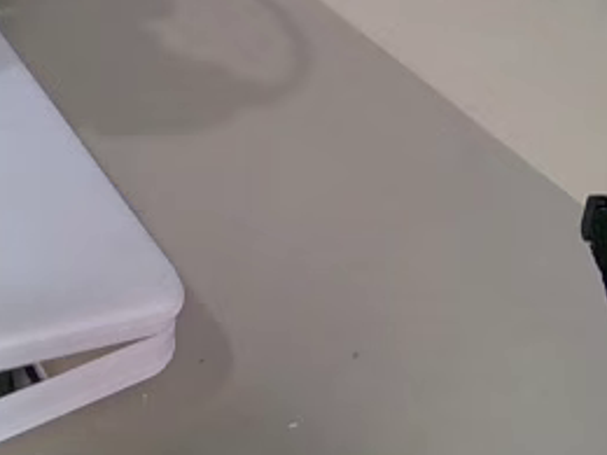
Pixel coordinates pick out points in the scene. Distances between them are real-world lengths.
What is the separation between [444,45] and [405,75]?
4.1 cm

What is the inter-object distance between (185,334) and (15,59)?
125mm

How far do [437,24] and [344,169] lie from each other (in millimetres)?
137

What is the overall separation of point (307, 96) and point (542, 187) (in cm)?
10.4

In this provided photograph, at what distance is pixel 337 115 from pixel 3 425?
7.93 inches

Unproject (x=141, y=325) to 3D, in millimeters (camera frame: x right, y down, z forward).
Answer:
(-48, 28, 269)

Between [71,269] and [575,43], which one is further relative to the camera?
[575,43]

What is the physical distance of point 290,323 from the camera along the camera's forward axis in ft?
1.00

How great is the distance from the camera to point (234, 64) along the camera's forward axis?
410 millimetres

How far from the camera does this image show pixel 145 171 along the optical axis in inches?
13.72

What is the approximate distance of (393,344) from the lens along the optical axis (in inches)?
12.04

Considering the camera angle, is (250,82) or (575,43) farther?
(575,43)

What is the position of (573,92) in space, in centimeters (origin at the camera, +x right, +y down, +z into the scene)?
(12.5, -6.4, 44.5)

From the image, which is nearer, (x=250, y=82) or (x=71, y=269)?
(x=71, y=269)

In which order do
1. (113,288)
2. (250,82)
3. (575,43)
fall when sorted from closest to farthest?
(113,288) < (250,82) < (575,43)

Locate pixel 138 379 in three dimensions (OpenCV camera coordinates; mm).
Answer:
(-50, 45, 278)

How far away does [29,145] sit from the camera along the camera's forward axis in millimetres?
301

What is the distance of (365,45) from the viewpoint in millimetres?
440

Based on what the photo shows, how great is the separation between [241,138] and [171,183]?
4.1 centimetres

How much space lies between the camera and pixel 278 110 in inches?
15.37

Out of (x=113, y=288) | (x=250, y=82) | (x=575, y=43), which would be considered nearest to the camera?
(x=113, y=288)

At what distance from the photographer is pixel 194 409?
27.5 centimetres

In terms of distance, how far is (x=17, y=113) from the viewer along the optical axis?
12.28 inches
